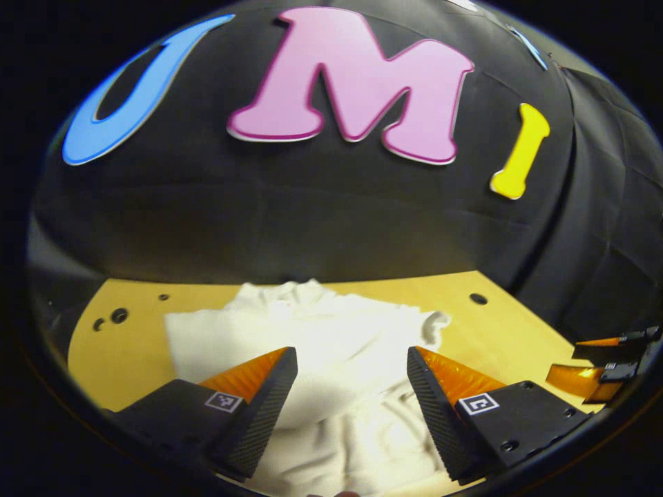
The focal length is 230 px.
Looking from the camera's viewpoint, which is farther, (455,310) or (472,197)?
(455,310)

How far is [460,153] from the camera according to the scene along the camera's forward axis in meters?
0.28

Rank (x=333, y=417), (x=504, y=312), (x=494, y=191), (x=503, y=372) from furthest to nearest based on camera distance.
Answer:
(x=504, y=312)
(x=494, y=191)
(x=503, y=372)
(x=333, y=417)

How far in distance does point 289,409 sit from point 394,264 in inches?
14.41

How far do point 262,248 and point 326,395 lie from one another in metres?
0.28

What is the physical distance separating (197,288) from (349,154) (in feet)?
1.39

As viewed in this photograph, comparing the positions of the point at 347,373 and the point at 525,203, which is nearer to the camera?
the point at 347,373

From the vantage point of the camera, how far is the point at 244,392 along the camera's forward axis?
2.95 inches

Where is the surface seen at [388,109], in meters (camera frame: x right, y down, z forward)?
(0.067, -0.204, 0.224)

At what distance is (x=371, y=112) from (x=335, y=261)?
0.31 meters

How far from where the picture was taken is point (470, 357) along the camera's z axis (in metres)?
0.29

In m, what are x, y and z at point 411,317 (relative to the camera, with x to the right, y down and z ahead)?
(0.143, 0.142, 0.364)

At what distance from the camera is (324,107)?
213 millimetres

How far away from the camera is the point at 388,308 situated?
0.39 metres

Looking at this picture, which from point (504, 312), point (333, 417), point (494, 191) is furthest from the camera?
point (504, 312)

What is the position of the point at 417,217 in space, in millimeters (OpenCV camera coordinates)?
(150, -64, 364)

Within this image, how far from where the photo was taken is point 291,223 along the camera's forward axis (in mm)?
341

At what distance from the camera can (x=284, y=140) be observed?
0.765 ft

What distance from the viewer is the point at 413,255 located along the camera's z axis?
0.44 metres

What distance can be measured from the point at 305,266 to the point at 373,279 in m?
0.17

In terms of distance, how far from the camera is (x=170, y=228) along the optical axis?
0.955 feet

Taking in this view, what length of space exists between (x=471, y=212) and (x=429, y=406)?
41.5 cm

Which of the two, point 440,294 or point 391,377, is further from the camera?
point 440,294
